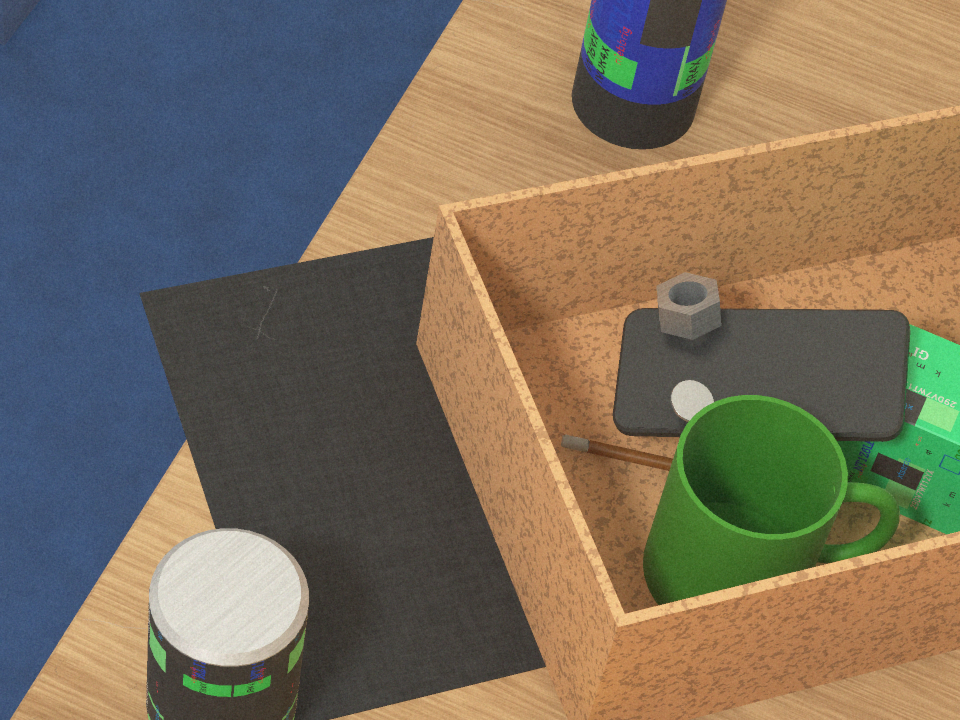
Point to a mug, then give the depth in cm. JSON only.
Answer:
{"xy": [757, 490], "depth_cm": 134.1}

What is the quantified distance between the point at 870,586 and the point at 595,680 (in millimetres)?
141

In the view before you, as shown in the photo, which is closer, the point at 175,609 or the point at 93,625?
the point at 175,609

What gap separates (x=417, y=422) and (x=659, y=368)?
5.35 inches

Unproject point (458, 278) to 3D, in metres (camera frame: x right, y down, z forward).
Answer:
(-0.011, -0.042, 1.301)

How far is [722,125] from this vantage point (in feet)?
5.020

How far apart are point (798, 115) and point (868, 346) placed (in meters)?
0.265

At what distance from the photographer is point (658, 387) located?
52.67 inches

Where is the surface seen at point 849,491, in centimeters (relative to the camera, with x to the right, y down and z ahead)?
(18.6, 6.6, 127.0)

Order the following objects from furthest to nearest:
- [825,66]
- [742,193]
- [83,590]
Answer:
[83,590] > [825,66] > [742,193]

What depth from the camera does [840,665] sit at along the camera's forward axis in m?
1.293

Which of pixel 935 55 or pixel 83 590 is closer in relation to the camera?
pixel 935 55

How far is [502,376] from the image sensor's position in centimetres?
126.3

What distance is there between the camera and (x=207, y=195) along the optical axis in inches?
102.85

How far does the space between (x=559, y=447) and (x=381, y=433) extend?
97 mm

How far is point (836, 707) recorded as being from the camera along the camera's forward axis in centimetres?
129.9

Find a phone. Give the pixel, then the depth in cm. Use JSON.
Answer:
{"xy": [773, 361], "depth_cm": 132.8}

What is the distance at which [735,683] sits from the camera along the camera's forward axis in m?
1.267

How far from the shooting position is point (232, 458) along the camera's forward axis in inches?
52.94
